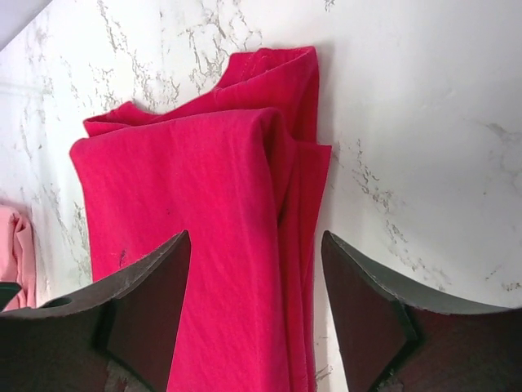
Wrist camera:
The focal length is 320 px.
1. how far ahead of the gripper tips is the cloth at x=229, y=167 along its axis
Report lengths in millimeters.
Around 44 millimeters to go.
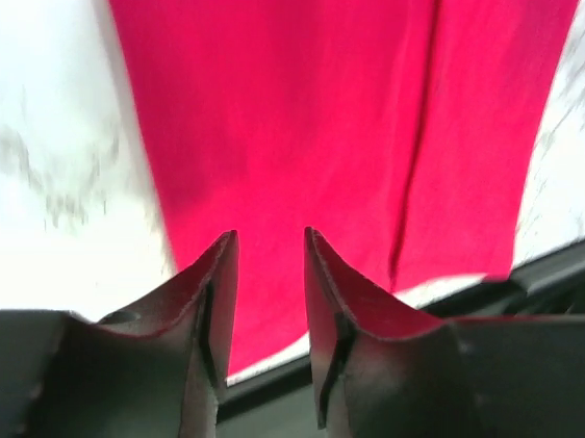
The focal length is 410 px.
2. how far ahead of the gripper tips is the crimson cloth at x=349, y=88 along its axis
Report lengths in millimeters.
Around 65 millimeters to go.
